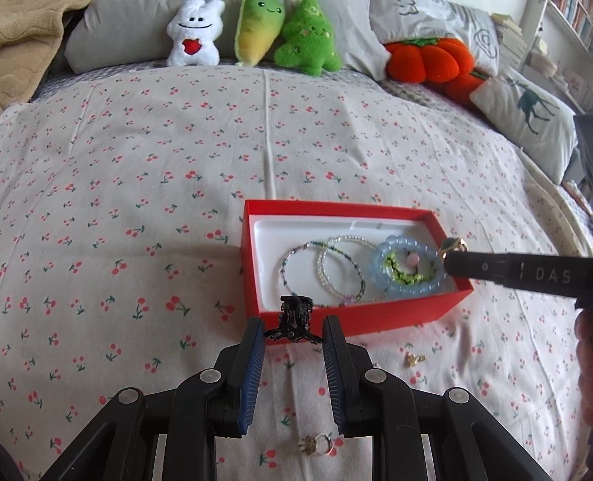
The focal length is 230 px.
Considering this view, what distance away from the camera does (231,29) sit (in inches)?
18.16

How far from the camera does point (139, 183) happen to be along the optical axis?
0.845 feet

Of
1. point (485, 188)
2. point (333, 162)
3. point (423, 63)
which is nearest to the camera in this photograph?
point (333, 162)

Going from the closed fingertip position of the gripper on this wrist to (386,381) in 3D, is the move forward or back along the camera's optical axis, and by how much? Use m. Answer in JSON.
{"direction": "back", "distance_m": 0.058}

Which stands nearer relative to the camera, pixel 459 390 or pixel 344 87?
pixel 459 390

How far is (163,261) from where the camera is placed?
8.22 inches

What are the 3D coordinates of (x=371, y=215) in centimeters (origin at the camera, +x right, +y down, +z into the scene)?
(6.6, -3.0, 23.5)

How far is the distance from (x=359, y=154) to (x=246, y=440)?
35.9 cm

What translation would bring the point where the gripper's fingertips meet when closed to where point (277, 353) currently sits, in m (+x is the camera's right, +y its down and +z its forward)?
(-0.013, 0.041, 0.058)

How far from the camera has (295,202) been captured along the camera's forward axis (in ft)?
0.69

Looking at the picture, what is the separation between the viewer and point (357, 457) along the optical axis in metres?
0.15

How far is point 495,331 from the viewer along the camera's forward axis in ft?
0.75

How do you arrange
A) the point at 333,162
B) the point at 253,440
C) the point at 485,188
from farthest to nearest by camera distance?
the point at 485,188
the point at 333,162
the point at 253,440

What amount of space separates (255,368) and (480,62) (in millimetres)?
1237

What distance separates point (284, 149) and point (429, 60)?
0.66 meters

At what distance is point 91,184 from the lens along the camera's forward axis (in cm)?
24.7

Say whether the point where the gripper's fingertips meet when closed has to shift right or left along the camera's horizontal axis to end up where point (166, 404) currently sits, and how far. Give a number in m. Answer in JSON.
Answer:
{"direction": "left", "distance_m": 0.039}

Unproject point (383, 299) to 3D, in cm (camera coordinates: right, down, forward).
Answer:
(6.4, 3.7, 19.4)

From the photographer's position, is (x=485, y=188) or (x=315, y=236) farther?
(x=485, y=188)

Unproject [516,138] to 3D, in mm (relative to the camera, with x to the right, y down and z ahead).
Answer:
(663, -334, 572)

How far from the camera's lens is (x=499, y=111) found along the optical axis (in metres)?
0.58

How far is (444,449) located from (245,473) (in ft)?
0.46

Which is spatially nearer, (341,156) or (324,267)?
(324,267)

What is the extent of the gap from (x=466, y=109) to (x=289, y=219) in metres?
0.84

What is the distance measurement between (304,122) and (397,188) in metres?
0.17

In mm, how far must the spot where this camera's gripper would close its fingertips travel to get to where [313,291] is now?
61

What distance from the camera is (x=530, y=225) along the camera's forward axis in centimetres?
37.2
